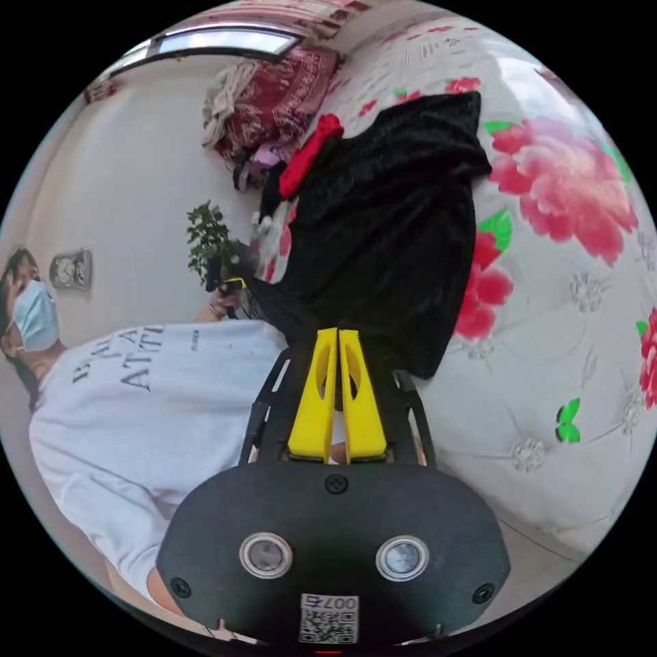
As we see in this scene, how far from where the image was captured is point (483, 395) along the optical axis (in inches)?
5.57

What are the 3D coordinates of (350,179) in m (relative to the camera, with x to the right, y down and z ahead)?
(0.043, -0.336, 0.335)

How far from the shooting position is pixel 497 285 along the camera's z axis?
13.9 centimetres

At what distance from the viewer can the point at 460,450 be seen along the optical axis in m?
0.149

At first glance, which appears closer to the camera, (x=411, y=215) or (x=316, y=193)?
(x=411, y=215)

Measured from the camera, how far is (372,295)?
0.922 feet

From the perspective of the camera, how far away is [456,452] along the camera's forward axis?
0.152 m

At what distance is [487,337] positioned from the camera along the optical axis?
0.479 feet

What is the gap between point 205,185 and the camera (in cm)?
92.5

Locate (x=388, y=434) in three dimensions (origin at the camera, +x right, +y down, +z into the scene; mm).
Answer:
(21, 35, 62)

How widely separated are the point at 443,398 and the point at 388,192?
0.302 meters

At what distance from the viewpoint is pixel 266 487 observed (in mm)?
42

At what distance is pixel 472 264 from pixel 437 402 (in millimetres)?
152

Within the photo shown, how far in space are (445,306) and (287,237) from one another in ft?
2.148

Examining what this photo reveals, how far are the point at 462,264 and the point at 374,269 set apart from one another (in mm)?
137

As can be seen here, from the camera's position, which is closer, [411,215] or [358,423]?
[358,423]

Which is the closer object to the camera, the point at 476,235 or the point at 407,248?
the point at 476,235

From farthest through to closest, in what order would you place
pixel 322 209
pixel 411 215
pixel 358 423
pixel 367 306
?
pixel 322 209, pixel 367 306, pixel 411 215, pixel 358 423

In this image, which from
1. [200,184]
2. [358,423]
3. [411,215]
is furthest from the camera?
[200,184]

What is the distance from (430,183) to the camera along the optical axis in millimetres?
189

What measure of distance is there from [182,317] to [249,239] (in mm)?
734

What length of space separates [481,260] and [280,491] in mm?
233

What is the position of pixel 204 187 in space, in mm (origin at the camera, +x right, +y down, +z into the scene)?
(-873, -1025, 924)
